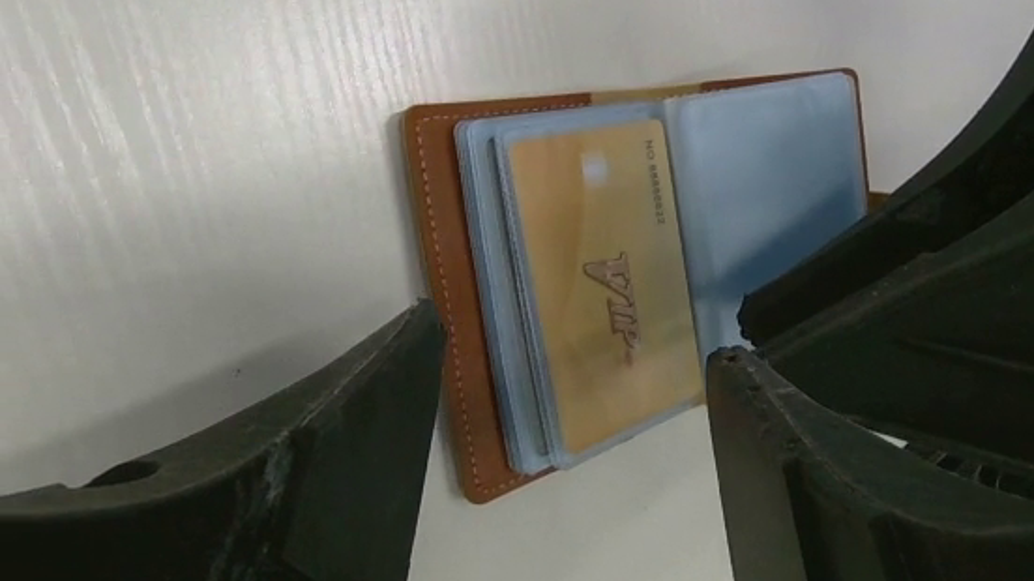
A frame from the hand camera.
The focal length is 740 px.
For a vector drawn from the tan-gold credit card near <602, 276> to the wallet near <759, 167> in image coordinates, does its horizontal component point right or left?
right
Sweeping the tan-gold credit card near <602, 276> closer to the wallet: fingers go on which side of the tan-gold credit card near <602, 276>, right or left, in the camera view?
left
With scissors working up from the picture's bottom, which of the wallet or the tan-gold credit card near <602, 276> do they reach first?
the tan-gold credit card
